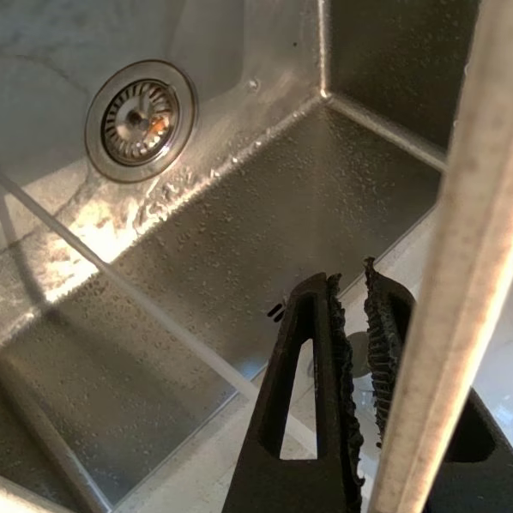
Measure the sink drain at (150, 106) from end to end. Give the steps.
Real size ≈ 11.5 cm
Edge pixels: (102, 172), (177, 70)
Size in pixels = √((177 - 102)² + (172 - 70)²) = 127 px
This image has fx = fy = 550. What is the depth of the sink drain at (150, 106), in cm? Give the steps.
Distance = focal length · real size / size in pixels = 550 · 11.5 / 127 = 49.8 cm
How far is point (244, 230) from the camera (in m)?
0.58
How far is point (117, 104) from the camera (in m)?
0.47
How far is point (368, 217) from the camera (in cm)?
59.0
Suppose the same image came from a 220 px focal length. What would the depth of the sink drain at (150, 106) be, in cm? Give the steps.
Distance = focal length · real size / size in pixels = 220 · 11.5 / 127 = 19.9 cm
